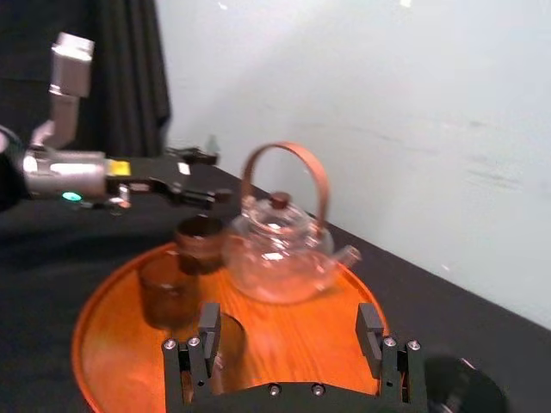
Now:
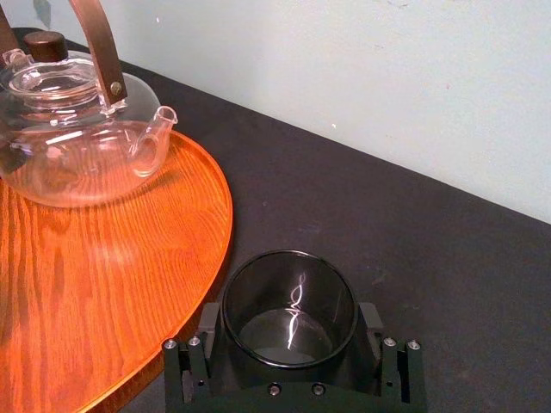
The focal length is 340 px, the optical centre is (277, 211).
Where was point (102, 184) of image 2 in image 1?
[292, 290]
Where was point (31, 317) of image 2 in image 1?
[258, 374]
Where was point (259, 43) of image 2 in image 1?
[389, 201]
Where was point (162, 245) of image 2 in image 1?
[333, 340]
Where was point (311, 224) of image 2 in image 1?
[439, 343]
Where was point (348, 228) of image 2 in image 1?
[469, 351]
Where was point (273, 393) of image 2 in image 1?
on the gripper
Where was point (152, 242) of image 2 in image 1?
[326, 337]
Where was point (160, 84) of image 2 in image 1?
hidden
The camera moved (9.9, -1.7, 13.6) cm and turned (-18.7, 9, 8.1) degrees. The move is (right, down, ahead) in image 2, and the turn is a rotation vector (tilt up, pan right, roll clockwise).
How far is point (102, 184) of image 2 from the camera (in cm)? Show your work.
Match in image 1: (292, 290)
Lens distortion: small
Corrected for the turn = (292, 290) rotated by (18.7, -9, -8.1) degrees = (241, 179)
Disparity in x = 241 - 102 = 139 px
Pixels from centre = 241 - 277 = -36 px
Depth = (focal length * move right - pixels from centre * move ahead) / disparity = (340 * 9.9 - (-36) * 13.6) / 139 = (3366 - (-489.6)) / 139 = 3855.6 / 139 = 27.7 cm
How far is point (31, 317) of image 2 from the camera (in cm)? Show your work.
Match in image 1: (258, 374)
Lens distortion: small
Corrected for the turn = (258, 374) rotated by (18.7, -9, -8.1) degrees = (222, 258)
Disparity in x = 222 - 31 = 191 px
Pixels from centre = 222 - 277 = -55 px
Depth = (focal length * move right - pixels from centre * move ahead) / disparity = (340 * 9.9 - (-55) * 13.6) / 191 = (3366 - (-748)) / 191 = 4114 / 191 = 21.5 cm
